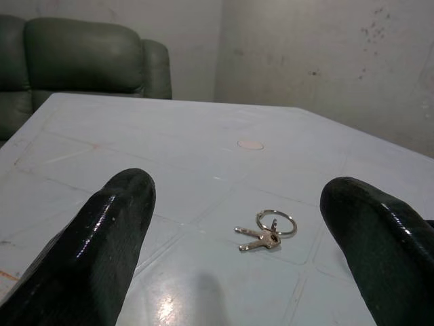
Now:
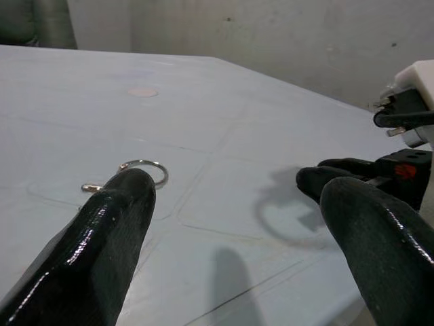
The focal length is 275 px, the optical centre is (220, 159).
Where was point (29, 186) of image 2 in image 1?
[194, 224]
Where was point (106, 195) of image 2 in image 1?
on the gripper
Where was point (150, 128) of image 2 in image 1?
[267, 180]
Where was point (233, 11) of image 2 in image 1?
[320, 67]
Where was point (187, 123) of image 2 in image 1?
[297, 177]
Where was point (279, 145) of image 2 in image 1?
hidden
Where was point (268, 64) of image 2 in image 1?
[353, 117]
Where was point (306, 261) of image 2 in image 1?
out of view
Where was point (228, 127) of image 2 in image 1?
hidden
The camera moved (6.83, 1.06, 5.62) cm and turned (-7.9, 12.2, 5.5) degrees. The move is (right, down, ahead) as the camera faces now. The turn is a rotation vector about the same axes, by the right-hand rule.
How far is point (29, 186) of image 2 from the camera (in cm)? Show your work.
Match in image 1: (194, 224)
Lens distortion: small
Corrected for the turn = (194, 224) rotated by (7.9, -12.2, -5.5) degrees = (139, 192)
Shift in x = 139 - 29 = 110 px
Pixels from centre = 139 - 220 = -81 px
Depth = (focal length · move right - pixels from centre · move ahead) / shift = (275 · 6.83 - (-81) · 5.62) / 110 = (1878.25 - (-455.22)) / 110 = 2333.47 / 110 = 21.2 cm
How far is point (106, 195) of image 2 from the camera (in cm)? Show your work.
Match in image 1: it moves with the camera, so can't triangulate
Estimated depth ≈ 7.3 cm
